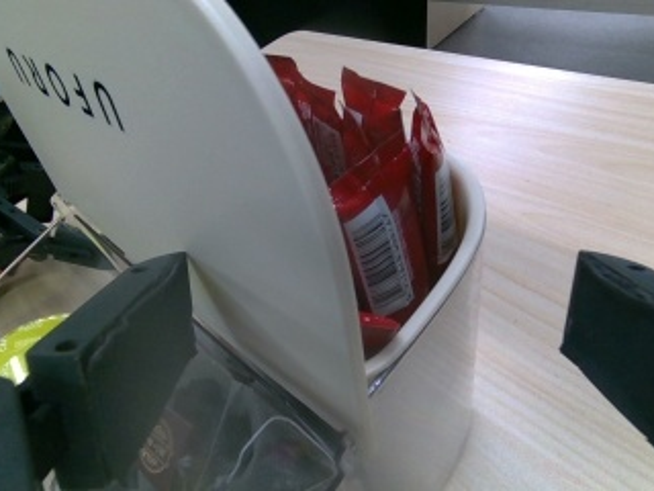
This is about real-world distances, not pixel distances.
dist pixel 444,191 to pixel 74,361	8.3cm
range delta pixel 444,191 minus the box located at 215,205	4.1cm
the raised white lid located at 164,154 range from camera	6.9cm
pixel 74,361 distance from viewpoint	5.9cm
pixel 82,82 depth estimate	7.9cm
